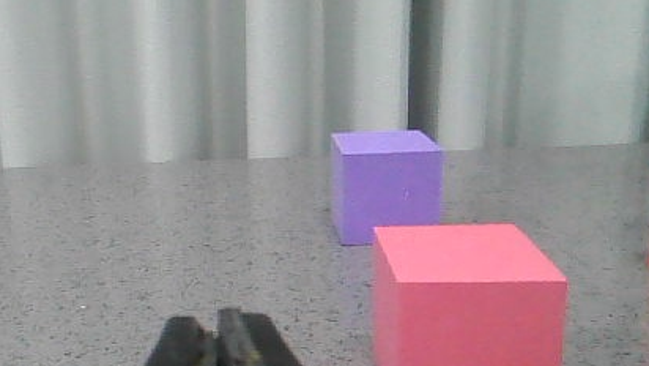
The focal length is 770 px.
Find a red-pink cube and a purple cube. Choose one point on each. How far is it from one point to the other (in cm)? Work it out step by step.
Red-pink cube: pixel (470, 297), depth ~ 27.9 cm
Purple cube: pixel (386, 171), depth ~ 47.3 cm
Gap across the image ~ 5.2 cm
Depth gap = 47.3 - 27.9 = 19.4 cm
Distance = sqrt(gap across the image**2 + depth gap**2) = sqrt(5.2**2 + 19.4**2) = 20.1 cm
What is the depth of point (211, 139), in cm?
74.3
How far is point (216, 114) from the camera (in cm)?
73.7
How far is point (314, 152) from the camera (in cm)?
73.4
